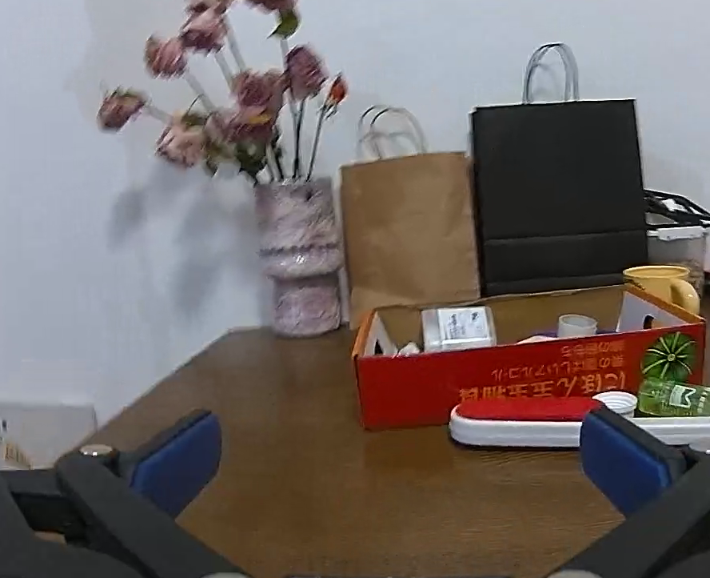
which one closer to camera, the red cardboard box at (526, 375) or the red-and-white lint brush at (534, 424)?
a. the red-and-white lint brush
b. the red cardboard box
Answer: a
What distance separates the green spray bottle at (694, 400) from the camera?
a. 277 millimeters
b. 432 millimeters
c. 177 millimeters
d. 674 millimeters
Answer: b
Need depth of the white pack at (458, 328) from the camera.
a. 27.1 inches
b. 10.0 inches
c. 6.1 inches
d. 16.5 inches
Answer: a
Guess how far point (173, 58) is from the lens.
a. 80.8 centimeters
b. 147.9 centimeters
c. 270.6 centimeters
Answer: a
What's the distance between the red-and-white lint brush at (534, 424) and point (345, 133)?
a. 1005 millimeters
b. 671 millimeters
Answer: b
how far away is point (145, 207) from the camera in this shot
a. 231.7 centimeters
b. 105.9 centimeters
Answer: b
